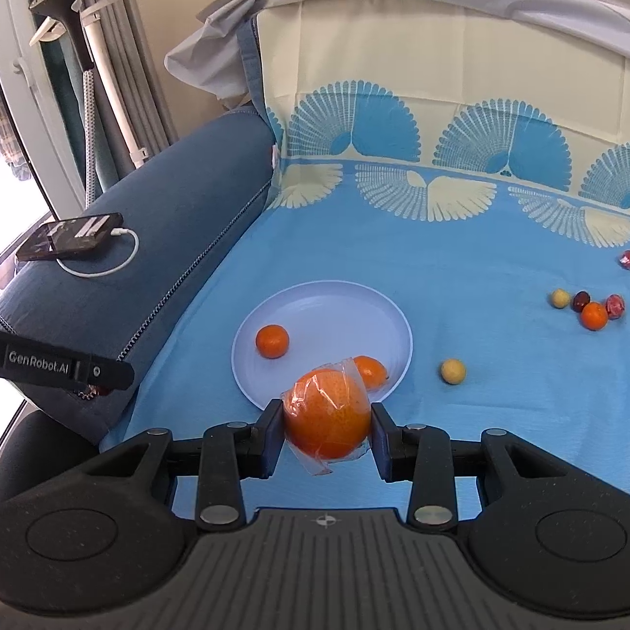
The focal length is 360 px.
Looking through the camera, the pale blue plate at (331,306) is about 455 mm away.
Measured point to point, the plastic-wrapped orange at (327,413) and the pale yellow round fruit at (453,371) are 271 mm apart.
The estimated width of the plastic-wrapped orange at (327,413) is 31 mm.
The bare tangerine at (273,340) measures 39 mm across.
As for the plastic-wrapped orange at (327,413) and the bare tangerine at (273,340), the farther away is the bare tangerine.
